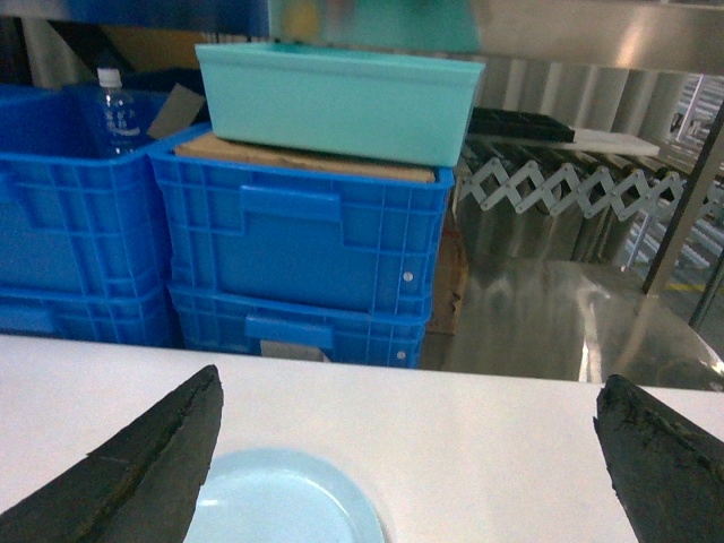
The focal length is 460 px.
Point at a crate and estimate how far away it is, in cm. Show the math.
Position in the image: (224, 322)
Edges: (180, 316), (419, 348)
Span in the image = √((419 - 180)² + (348 - 316)²) = 241 px
Physical span ≈ 29.7 cm
Distance = focal length × physical span / span in the image = 460 × 29.7 / 241 = 56.7 cm
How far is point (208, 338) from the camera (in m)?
0.568
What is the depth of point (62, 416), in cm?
42.4
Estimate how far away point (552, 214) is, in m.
1.417
